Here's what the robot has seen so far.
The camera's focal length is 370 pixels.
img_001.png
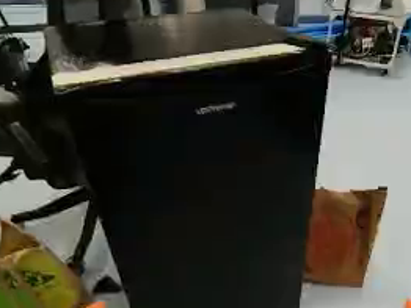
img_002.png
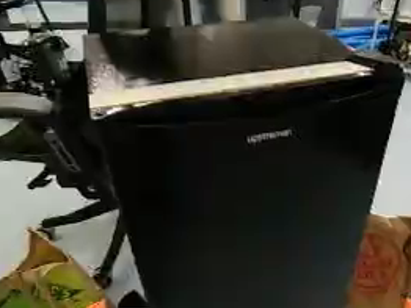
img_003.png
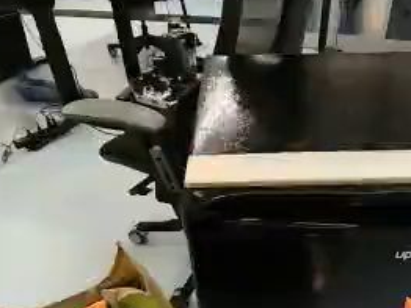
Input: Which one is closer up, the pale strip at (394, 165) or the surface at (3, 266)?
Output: The pale strip at (394, 165).
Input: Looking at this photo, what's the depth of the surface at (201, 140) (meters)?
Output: Approximately 0.41 m.
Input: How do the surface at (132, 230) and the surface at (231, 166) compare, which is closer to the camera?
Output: The surface at (231, 166).
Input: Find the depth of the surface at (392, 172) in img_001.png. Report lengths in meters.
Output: Approximately 1.73 m.
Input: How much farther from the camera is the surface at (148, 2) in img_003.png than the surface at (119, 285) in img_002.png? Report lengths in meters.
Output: 1.72 m.
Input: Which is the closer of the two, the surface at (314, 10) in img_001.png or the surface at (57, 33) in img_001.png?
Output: The surface at (57, 33) in img_001.png.
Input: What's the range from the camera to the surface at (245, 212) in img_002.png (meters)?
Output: Approximately 0.61 m.
